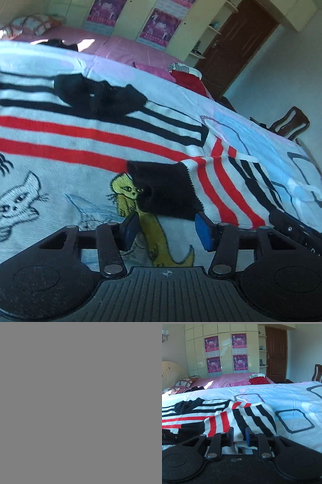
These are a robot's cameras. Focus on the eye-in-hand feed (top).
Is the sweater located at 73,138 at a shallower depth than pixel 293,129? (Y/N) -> Y
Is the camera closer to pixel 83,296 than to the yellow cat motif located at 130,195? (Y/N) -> Y
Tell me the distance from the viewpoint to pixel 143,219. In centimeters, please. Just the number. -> 16.1
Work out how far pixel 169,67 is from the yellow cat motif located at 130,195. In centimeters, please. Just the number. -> 140.4
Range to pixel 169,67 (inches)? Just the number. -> 52.7
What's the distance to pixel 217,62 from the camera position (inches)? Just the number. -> 109.8
